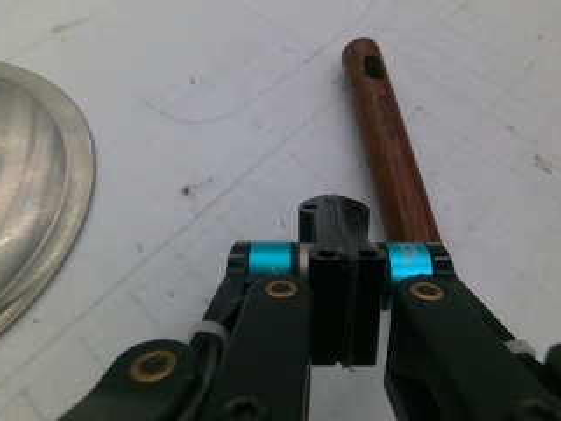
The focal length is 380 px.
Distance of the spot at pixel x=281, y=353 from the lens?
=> The z-distance from the camera to the spot at pixel x=281, y=353 is 55 mm.
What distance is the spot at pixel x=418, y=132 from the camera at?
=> In camera coordinates, the spot at pixel x=418, y=132 has a depth of 162 mm.
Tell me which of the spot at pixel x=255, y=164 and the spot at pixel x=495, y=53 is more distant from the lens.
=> Comparing the spot at pixel x=255, y=164 with the spot at pixel x=495, y=53, the object at greater depth is the spot at pixel x=495, y=53.
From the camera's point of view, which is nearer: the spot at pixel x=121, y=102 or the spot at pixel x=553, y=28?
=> Of the spot at pixel x=553, y=28 and the spot at pixel x=121, y=102, the one nearer the lens is the spot at pixel x=121, y=102.
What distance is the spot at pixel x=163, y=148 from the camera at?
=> The distance from the camera to the spot at pixel x=163, y=148 comes out to 157 mm.
